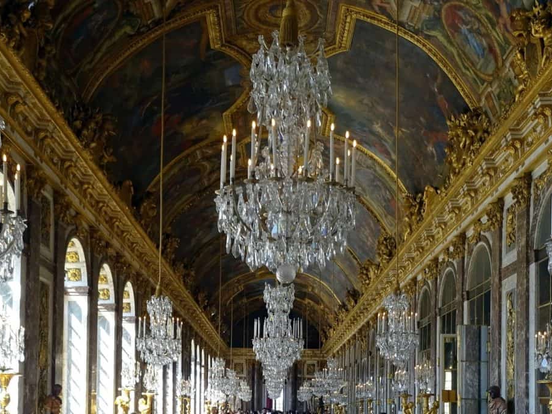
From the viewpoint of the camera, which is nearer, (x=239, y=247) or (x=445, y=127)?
(x=239, y=247)

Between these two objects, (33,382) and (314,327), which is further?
(314,327)

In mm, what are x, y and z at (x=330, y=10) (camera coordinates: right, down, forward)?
(1252, -4501, 21669)

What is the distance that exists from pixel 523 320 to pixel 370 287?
2190 cm

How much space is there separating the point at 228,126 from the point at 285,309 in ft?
23.0

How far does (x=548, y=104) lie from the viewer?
14.9 meters

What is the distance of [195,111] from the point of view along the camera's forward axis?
87.7ft

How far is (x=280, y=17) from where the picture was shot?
22172mm

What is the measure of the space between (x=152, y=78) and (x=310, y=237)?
13.1m

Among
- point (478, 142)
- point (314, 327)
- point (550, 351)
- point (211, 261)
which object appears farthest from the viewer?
point (314, 327)

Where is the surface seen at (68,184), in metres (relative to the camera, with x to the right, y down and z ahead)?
(-4.30, -0.46, 19.63)

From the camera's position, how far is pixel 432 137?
2393 centimetres

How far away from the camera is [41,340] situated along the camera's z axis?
1738 cm

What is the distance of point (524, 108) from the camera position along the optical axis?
15.6 meters

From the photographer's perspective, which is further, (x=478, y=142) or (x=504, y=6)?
(x=478, y=142)

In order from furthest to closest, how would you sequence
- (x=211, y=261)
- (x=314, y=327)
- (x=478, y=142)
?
(x=314, y=327) → (x=211, y=261) → (x=478, y=142)

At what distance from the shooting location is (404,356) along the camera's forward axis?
16354 millimetres

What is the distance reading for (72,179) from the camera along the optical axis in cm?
2007

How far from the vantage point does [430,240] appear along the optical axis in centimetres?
2651

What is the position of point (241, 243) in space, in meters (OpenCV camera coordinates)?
(-0.39, 0.40, 10.56)

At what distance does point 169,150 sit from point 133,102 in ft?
17.5

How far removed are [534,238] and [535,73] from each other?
2.85 m

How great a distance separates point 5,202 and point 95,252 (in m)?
15.1
